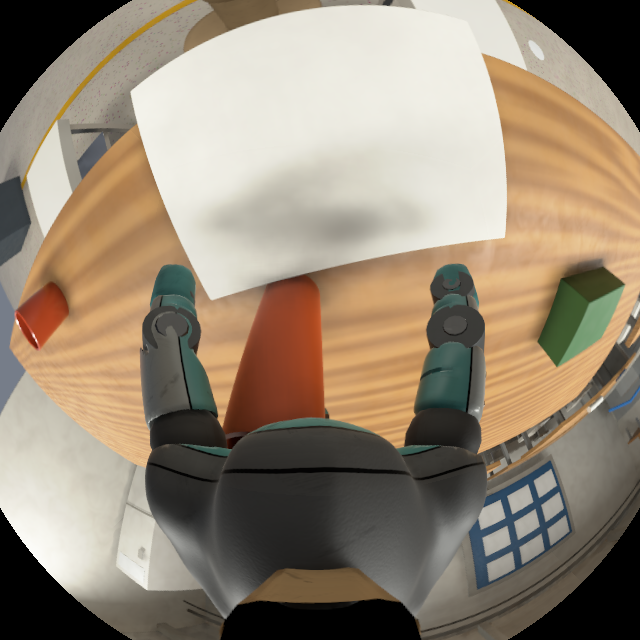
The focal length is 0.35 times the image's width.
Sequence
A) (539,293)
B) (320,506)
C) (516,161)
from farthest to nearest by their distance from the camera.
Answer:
(539,293)
(516,161)
(320,506)

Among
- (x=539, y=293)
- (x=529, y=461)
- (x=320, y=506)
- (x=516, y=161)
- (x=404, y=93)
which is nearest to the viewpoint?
(x=320, y=506)

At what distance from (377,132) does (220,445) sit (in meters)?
0.170

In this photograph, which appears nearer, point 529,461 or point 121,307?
point 121,307

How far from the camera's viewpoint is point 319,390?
0.102 metres

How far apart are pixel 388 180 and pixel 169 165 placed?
14.9 centimetres

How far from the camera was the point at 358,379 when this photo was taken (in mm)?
259

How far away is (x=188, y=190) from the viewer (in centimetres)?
11.6

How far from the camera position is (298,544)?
0.018 metres

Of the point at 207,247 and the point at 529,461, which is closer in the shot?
the point at 207,247

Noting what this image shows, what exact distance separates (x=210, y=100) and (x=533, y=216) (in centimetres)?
28.9

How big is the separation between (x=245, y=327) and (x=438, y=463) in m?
0.197

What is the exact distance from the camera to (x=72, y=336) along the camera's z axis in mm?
214

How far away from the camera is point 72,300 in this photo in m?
0.174

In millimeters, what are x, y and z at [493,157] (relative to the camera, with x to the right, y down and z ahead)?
(129, -120, 98)

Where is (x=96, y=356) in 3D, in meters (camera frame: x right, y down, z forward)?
(-0.381, 0.062, 0.241)

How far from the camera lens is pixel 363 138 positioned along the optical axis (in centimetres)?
10.3

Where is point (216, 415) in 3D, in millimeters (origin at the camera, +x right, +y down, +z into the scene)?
(-34, 31, 63)

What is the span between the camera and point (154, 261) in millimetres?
160

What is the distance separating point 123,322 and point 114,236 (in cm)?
11.2

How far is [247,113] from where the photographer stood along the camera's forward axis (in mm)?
90

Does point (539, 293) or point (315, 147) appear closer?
point (315, 147)

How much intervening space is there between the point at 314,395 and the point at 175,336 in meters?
0.062
